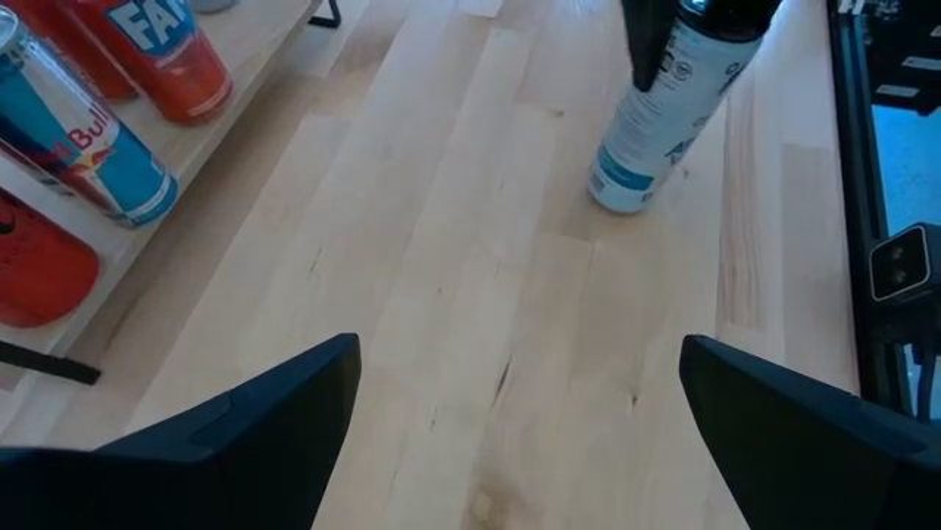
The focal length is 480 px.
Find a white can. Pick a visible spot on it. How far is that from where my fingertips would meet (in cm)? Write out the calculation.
Where the fingertips would meet: at (518, 353), depth: about 11.0 cm
White can: at (662, 117), depth: about 28.9 cm
Forward = object depth - fingertip depth = 28.9 - 11.0 = 17.9 cm
Right of the fingertips: about 10.4 cm
Down from the fingertips: about -11.2 cm
Total distance = sqrt(forward^2 + right^2 + down^2) = sqrt(17.9^2 + 10.4^2 + (-11.2)^2) = 23.5 cm
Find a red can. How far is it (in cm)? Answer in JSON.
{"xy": [149, 31], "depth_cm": 31.0}
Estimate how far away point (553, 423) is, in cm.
31.1
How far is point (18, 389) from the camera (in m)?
0.334
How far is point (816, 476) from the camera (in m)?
0.069
